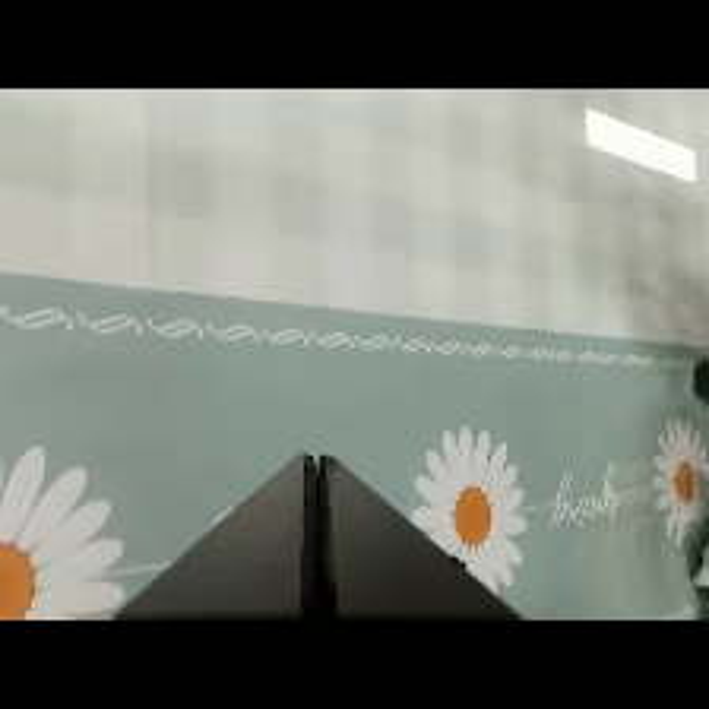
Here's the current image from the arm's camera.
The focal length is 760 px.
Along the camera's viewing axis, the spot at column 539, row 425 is 0.573 m out.
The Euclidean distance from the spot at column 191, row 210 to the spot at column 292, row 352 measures 0.096 m.
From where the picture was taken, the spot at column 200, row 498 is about 0.383 m away.
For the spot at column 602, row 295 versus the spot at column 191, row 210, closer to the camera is the spot at column 191, row 210.
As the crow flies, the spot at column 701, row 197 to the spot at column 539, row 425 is 0.402 m.
